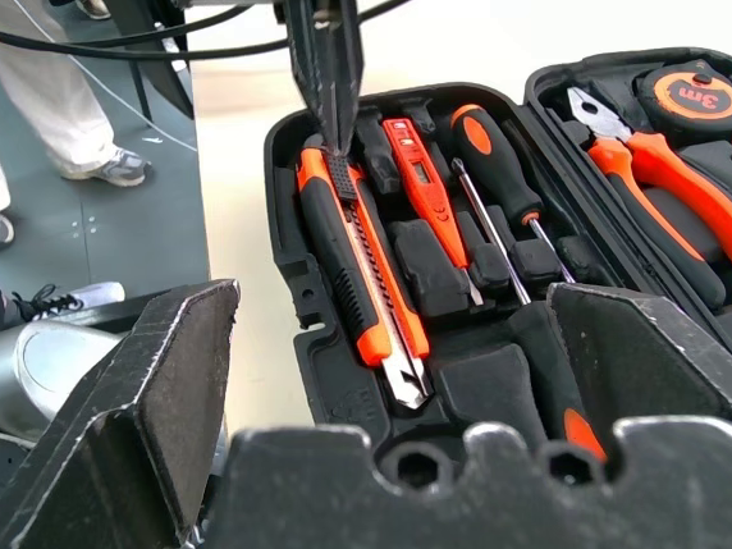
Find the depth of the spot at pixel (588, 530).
About 41 mm.
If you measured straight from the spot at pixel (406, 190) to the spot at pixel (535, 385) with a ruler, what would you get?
About 116 mm.
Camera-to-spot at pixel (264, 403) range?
About 212 mm.
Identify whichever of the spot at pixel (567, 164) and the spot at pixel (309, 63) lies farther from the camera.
The spot at pixel (567, 164).
